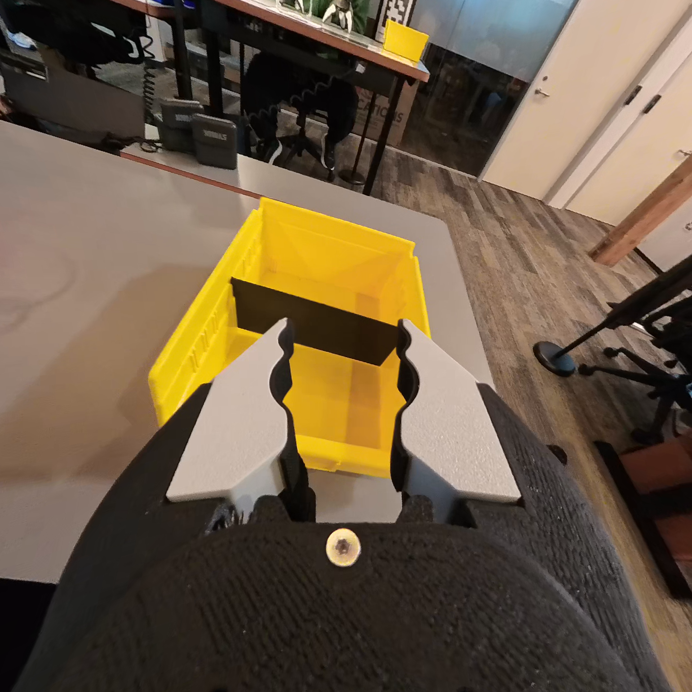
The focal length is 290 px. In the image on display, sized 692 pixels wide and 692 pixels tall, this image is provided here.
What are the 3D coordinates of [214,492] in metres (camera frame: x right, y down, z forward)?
(-0.028, 0.032, 0.063)

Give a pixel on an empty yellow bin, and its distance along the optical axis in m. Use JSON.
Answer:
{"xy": [202, 344], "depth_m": 0.255}

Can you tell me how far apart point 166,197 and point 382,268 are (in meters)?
0.39

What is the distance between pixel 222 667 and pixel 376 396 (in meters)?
0.31

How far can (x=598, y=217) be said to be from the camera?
3.87 m

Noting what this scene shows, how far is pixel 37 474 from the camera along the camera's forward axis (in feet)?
0.73

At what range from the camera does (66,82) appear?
1.830ft

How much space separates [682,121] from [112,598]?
5.28 metres

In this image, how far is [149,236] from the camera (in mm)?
421

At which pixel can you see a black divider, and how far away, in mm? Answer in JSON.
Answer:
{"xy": [318, 322], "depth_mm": 327}

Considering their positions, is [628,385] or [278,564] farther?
[628,385]

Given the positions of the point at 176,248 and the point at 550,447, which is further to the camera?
the point at 550,447

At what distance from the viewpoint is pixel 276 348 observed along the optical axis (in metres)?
0.11

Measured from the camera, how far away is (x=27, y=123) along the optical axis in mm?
588

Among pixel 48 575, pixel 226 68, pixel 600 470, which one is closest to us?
pixel 48 575

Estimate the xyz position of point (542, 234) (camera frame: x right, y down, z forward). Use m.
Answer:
(2.011, -1.139, 2.975)

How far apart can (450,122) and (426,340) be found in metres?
4.23

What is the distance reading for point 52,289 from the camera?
32.5cm

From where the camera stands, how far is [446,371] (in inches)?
3.85
